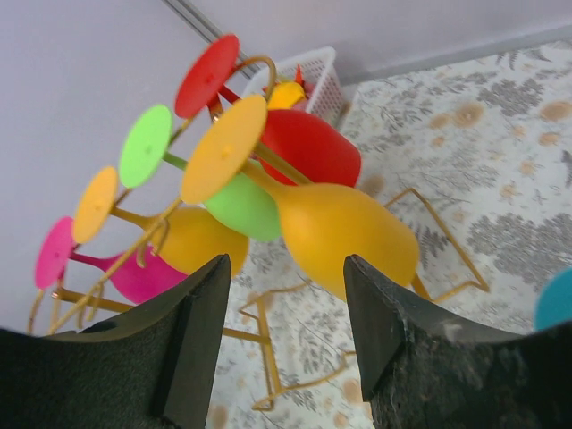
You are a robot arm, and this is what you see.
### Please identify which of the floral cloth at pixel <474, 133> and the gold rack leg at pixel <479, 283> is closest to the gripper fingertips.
the gold rack leg

